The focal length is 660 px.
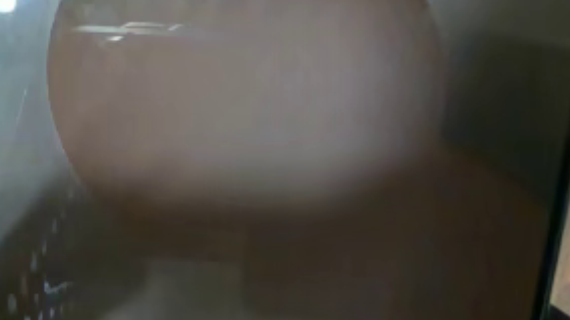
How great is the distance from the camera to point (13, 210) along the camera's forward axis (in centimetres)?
8.3

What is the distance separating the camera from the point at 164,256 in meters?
0.08

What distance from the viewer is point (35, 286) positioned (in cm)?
8.7

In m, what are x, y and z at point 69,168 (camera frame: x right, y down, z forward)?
(-0.027, 0.001, 0.080)

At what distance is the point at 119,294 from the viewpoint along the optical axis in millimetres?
87

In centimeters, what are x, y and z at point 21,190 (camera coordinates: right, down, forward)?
(-3.3, 0.4, 8.2)

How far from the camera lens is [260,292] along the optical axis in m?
0.09

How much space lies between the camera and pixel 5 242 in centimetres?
8.5

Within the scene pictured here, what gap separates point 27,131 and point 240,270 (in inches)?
1.25

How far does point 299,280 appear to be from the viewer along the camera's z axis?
8.6 cm

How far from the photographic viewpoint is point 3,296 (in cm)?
8.8

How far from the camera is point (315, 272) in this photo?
85mm

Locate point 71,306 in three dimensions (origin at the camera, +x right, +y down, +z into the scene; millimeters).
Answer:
(-29, 20, 88)
